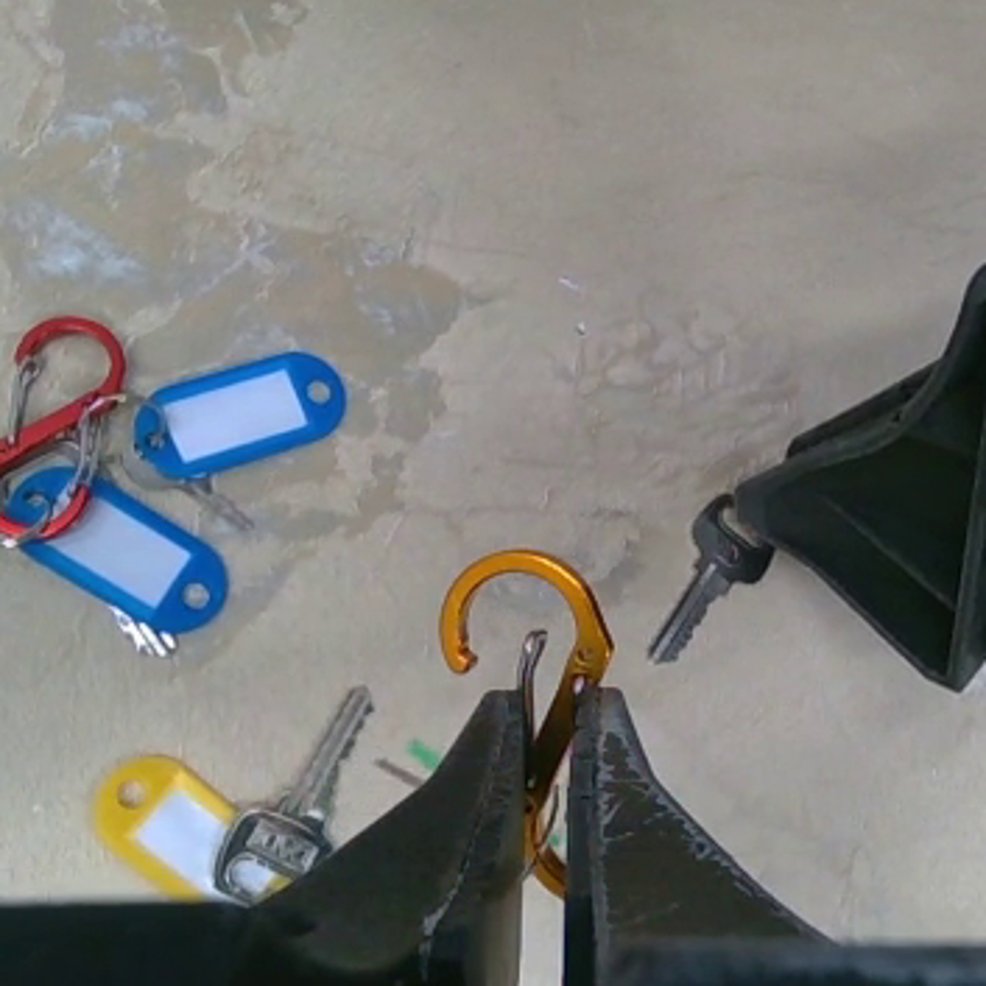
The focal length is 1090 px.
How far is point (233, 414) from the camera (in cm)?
25.2
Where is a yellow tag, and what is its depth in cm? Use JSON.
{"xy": [160, 814], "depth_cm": 23.4}
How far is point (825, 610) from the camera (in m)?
0.314
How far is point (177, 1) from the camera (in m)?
0.264
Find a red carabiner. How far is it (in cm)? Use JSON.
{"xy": [23, 445], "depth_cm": 22.9}
